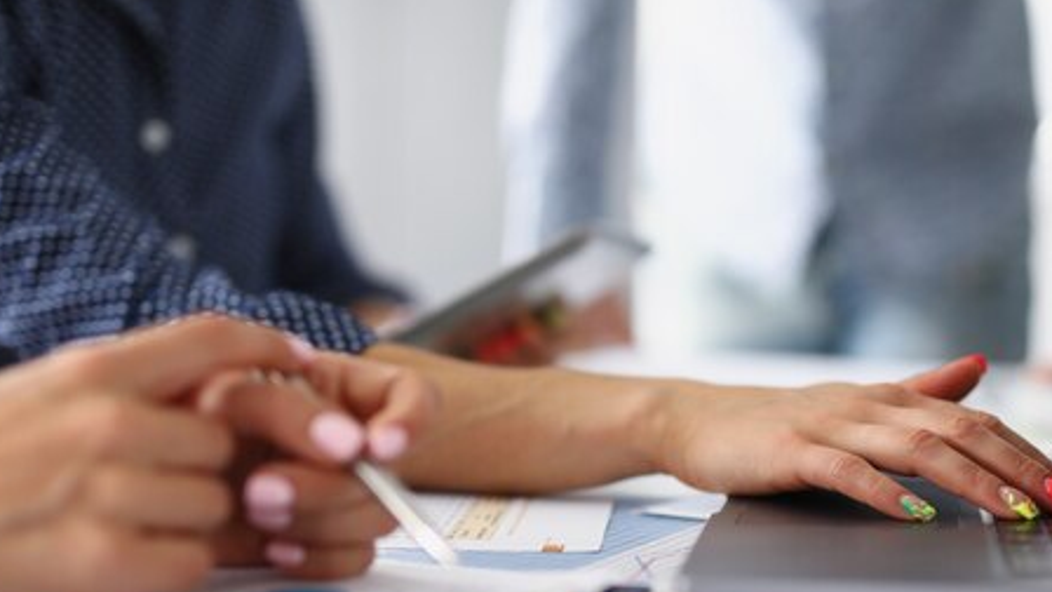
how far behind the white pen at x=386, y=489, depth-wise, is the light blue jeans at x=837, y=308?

About 0.90 metres.

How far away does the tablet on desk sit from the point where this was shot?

About 1.52 metres.

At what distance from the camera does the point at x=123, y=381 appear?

About 0.93 metres.

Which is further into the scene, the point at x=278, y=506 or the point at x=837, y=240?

The point at x=837, y=240.

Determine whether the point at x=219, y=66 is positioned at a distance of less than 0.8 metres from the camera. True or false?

False.

